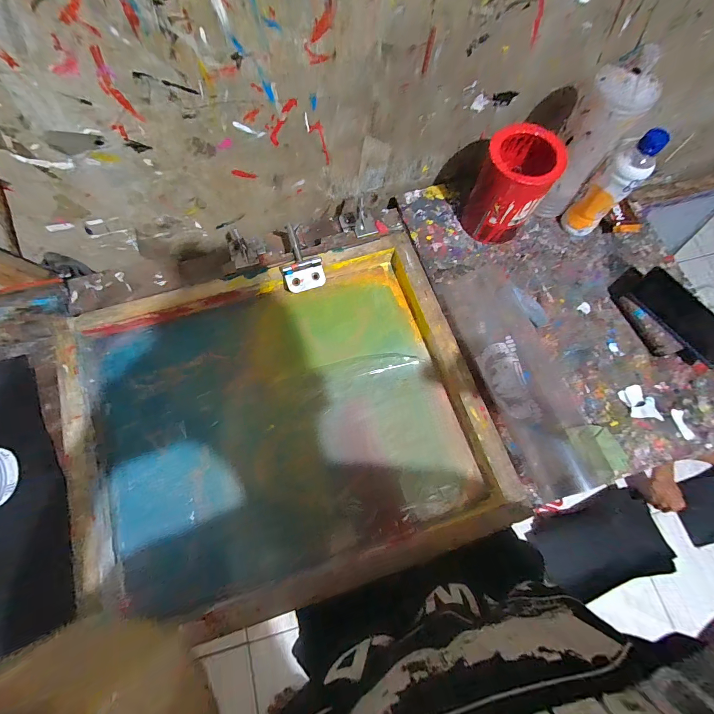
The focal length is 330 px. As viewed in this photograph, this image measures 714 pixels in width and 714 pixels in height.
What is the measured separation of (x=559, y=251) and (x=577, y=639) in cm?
55.6

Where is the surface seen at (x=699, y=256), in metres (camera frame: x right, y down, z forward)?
(1.506, -0.441, 1.456)

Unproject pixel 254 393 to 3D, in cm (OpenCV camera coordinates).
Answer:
(-15.2, 5.4, 49.2)

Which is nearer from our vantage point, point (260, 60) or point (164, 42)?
point (164, 42)

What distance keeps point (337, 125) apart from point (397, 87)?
92 mm

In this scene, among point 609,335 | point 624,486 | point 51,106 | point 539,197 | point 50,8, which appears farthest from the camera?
point 624,486

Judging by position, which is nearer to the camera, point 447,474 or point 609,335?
point 447,474

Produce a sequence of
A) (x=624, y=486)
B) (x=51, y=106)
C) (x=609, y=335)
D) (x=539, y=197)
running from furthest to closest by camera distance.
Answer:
(x=624, y=486), (x=609, y=335), (x=539, y=197), (x=51, y=106)

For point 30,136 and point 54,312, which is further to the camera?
point 54,312

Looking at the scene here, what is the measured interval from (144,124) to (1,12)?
0.413 feet

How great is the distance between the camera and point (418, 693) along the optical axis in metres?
0.23

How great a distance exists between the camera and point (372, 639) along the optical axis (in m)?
0.29

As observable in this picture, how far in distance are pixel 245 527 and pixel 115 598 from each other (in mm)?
165

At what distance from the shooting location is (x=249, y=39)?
35.6 cm

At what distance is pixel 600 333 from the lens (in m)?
0.54

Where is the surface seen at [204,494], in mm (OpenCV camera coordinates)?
(-210, 189, 457)

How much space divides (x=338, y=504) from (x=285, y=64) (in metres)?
0.54

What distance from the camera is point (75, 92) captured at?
0.36 m

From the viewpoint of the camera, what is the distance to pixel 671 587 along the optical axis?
3.267 feet

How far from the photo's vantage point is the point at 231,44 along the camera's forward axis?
1.167 feet

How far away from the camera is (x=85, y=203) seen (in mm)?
484

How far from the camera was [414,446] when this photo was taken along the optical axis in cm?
48.0

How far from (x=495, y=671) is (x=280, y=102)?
60.9cm
